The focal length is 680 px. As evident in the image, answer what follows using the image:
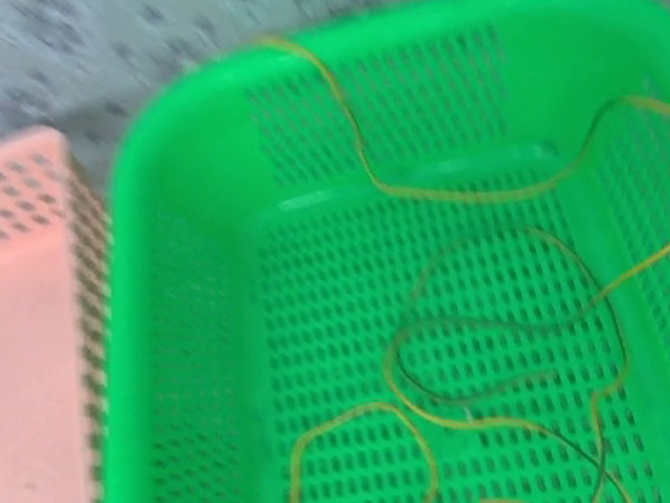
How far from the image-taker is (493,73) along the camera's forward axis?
14.07 inches

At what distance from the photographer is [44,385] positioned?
388 mm

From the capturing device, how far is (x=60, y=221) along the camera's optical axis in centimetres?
42.7

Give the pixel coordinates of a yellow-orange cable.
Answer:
[467,194]

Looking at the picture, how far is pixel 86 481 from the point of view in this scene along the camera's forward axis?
273mm

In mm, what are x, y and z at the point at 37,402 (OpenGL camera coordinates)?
(-176, -89, -383)

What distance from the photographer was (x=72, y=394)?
381mm

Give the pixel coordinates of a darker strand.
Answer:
[425, 390]

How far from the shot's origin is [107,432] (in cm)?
26.3

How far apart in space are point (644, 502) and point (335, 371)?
153mm

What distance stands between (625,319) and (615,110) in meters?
0.10

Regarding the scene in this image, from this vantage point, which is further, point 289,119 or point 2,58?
point 2,58

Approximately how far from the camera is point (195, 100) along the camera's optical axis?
13.62 inches

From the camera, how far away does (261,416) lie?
1.150ft

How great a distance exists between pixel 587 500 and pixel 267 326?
17.9 cm

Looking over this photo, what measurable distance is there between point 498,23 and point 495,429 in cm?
19.3

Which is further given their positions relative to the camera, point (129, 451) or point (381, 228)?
point (381, 228)

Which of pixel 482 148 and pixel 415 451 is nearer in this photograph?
pixel 415 451

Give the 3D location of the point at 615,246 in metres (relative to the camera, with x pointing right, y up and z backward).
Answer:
(0.135, 0.002, -0.343)
